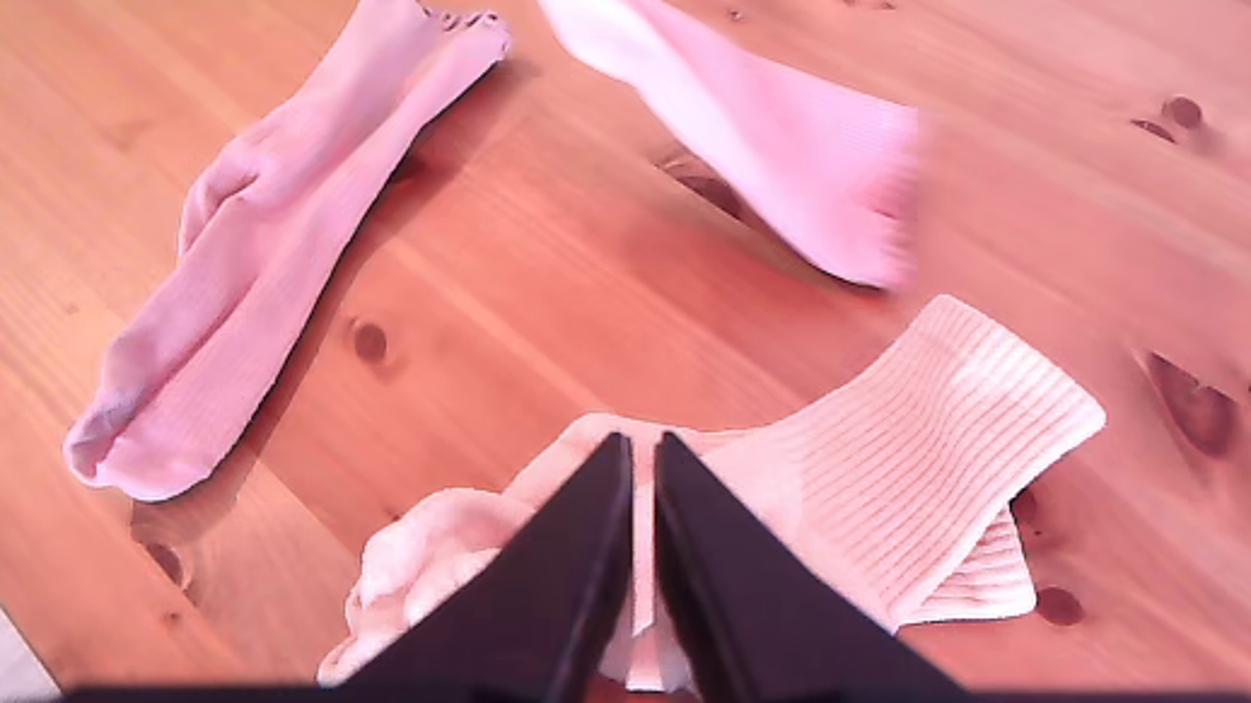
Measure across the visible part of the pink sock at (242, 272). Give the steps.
True size ≈ 22.5 cm
Edges: (97, 483), (424, 11)
Size in the image = √((424 - 97)² + (483 - 11)²) = 574 px
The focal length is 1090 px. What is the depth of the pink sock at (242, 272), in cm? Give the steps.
Depth = focal length · true size / size in the image = 1090 · 22.5 / 574 = 42.7 cm
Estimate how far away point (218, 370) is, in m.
0.380
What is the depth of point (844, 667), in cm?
8.0
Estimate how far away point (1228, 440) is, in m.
0.357
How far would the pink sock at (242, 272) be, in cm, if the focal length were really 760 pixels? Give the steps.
Depth = focal length · true size / size in the image = 760 · 22.5 / 574 = 29.8 cm
